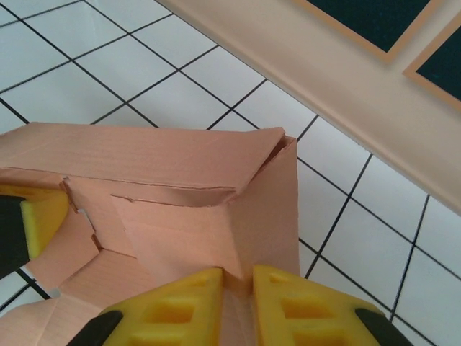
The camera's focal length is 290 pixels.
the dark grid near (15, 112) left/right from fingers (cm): 24.6 left
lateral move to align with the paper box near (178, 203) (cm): 1.7 left
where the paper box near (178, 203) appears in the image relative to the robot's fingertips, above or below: above
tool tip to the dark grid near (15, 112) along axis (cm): 24.8
